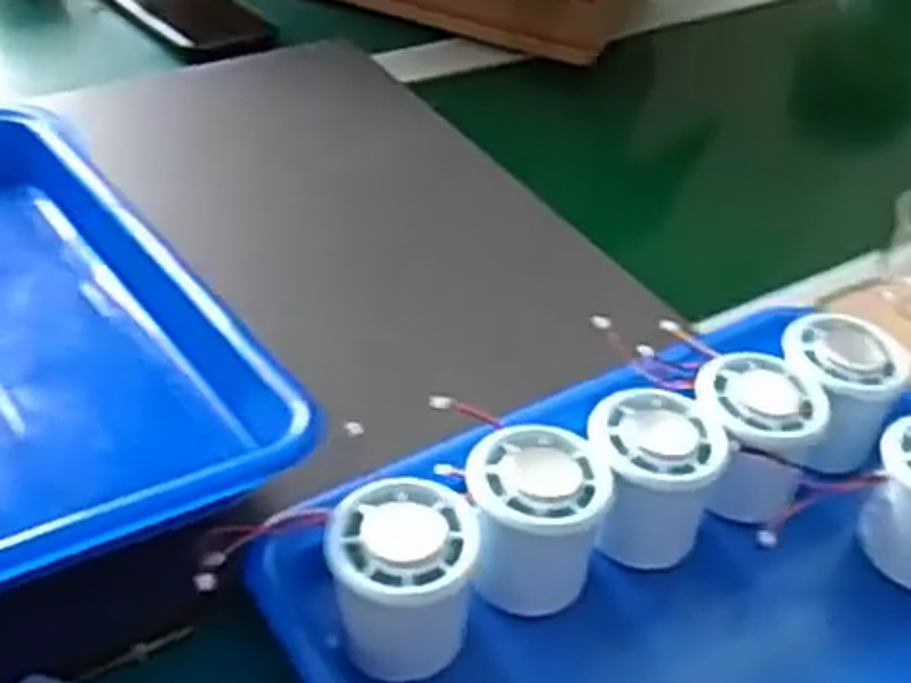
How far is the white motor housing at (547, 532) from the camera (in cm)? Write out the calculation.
Edge pixels: (537, 424), (537, 618)
Actual span ≈ 8.0 cm
Span in the image = 618 − 424 = 194 px
Focal length ≈ 1220 px
Depth = focal length × actual span / span in the image = 1220 × 8.0 / 194 = 50.3 cm
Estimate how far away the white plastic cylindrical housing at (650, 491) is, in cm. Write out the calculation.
Edge pixels: (654, 387), (654, 572)
Actual span ≈ 8.1 cm
Span in the image = 572 − 387 = 185 px
Depth = focal length × actual span / span in the image = 1220 × 8.1 / 185 = 53.4 cm
